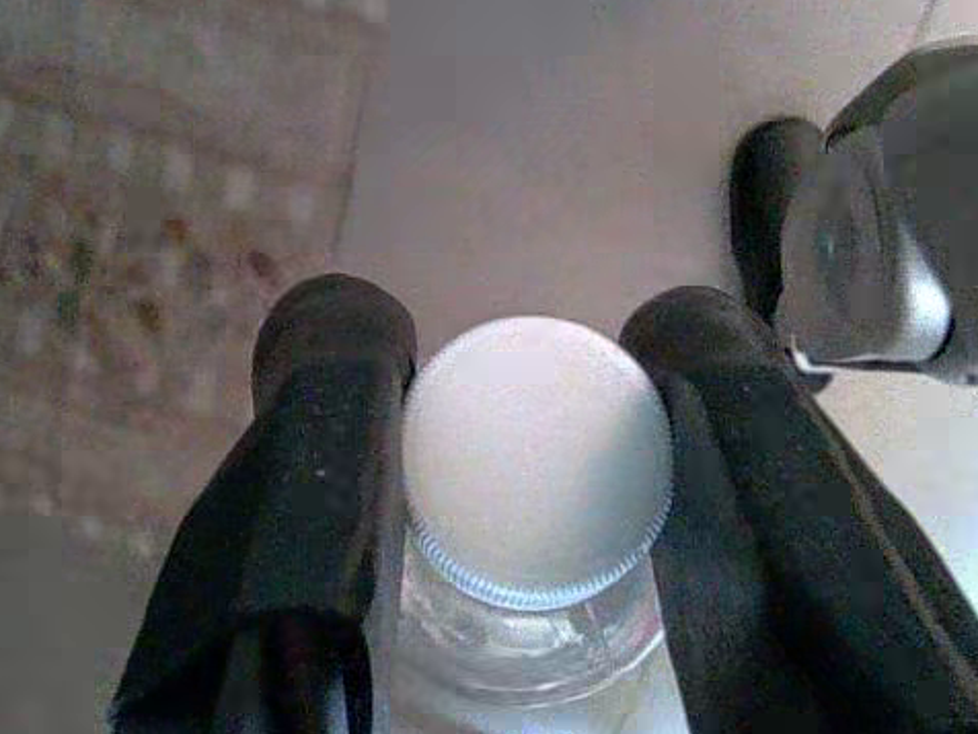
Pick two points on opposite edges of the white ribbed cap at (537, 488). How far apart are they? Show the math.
Physical size ≈ 2.8 cm
Endpoints: (537, 317), (537, 609)
Size in the image = 609 - 317 = 292 px
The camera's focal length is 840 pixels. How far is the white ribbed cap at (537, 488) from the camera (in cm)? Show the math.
Depth = focal length * physical size / size in the image = 840 * 2.8 / 292 = 8.1 cm
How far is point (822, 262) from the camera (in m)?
0.306
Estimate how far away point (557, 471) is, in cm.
8.1
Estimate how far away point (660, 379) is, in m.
0.086
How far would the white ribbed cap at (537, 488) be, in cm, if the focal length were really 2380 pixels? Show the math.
Depth = focal length * physical size / size in the image = 2380 * 2.8 / 292 = 22.8 cm
